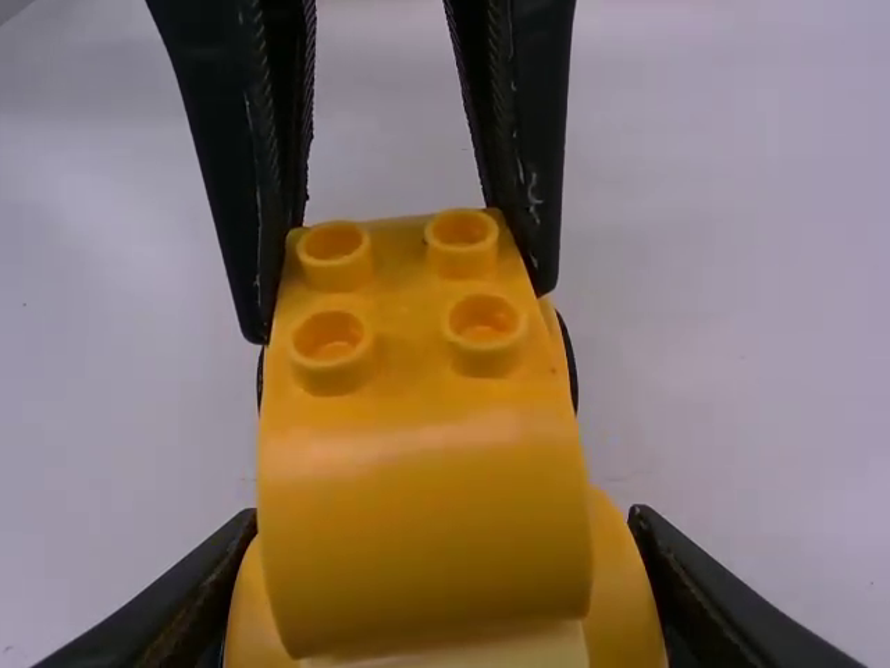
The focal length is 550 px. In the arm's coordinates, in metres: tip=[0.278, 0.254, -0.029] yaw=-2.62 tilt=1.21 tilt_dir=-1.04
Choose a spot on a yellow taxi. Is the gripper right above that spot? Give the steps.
Yellow taxi: pixel (424, 515)
Spot straight below the gripper: (450, 540)
Offset right in the image ≈ -0.001 m
Offset up in the image ≈ -0.014 m (measured in the arm's xy plane; from this camera angle, the point appears above the landing spot)
Image right, in the arm's axes = (cos(yaw), sin(yaw)) = (cos(-2.62), sin(-2.62)) = (-0.867, -0.498)
Image up, in the arm's axes = (-sin(yaw), cos(yaw)) = (0.498, -0.867)
Move = offset right × image right + offset up × image up = -0.001 × (-0.867, -0.498) + (-0.014) × (0.498, -0.867) = (-0.006, 0.013) m
Target = tip + move = (0.278, 0.254) + (-0.006, 0.013) = (0.272, 0.267) m
Distance to move = √((-0.006)² + 0.013²) = 0.014 m
Lined up (within 0.02 m)? 0.014 < 0.02, so yes
